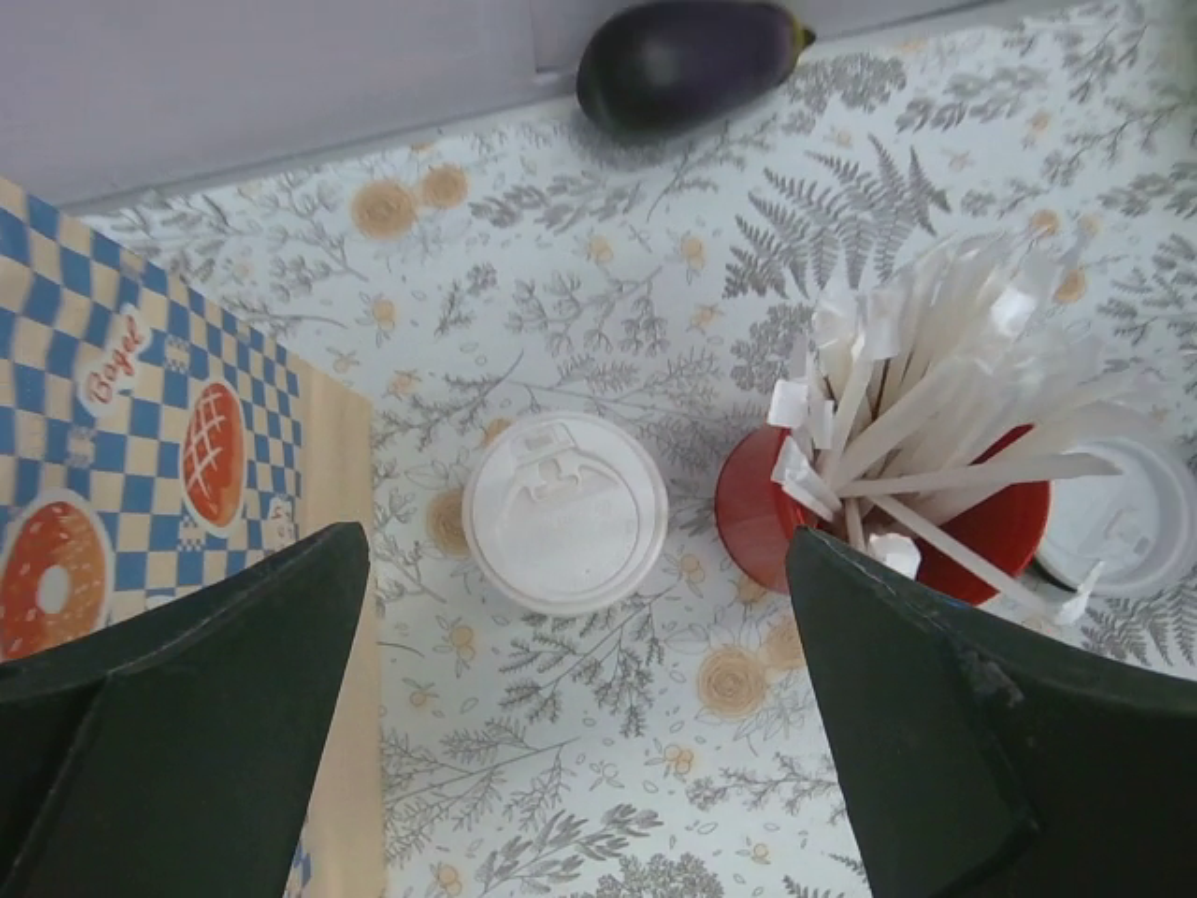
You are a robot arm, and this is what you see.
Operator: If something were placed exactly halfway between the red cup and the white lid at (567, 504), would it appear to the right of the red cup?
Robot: no
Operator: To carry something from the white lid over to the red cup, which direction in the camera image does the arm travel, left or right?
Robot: right
